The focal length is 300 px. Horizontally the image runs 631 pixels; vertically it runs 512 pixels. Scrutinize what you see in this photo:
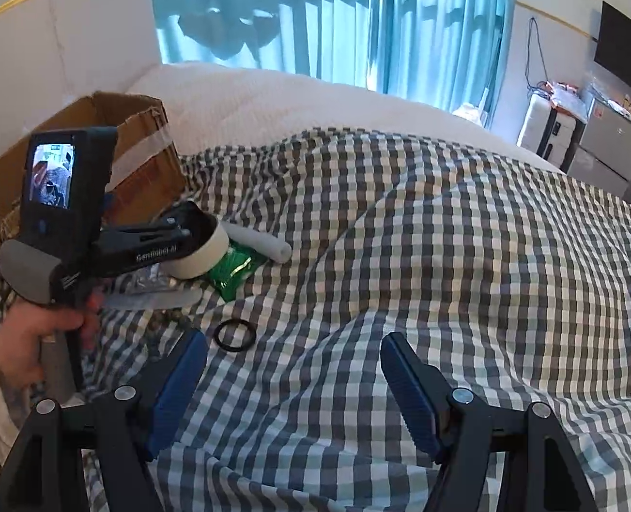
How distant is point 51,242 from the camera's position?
0.459 ft

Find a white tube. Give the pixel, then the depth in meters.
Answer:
[259,243], 0.310 meters

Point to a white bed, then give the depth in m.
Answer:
(271, 96), 0.488 m

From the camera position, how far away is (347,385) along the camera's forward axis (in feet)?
0.617

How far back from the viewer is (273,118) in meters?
0.437

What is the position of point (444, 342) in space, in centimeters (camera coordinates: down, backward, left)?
(6.5, -20.6, -9.9)

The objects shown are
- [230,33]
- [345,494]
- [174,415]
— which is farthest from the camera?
[230,33]

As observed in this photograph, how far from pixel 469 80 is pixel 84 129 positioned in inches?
83.86

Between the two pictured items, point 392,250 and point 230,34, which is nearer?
point 392,250

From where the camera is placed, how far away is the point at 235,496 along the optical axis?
12.8 centimetres

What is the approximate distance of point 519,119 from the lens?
4.654 ft

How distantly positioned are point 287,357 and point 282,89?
0.486 meters

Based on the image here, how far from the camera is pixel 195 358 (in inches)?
3.83

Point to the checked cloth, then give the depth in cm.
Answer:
(440, 246), 24.3 cm

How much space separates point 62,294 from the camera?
0.450 feet

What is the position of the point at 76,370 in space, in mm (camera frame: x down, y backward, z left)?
(94, -170, 190)

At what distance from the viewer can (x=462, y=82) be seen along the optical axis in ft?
5.197

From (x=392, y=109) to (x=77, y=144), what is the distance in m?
0.454

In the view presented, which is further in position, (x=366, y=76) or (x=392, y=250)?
(x=366, y=76)

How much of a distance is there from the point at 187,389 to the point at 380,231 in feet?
0.733

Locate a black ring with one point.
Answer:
[236,336]

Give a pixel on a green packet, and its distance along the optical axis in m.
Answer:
(233, 270), 0.308 m
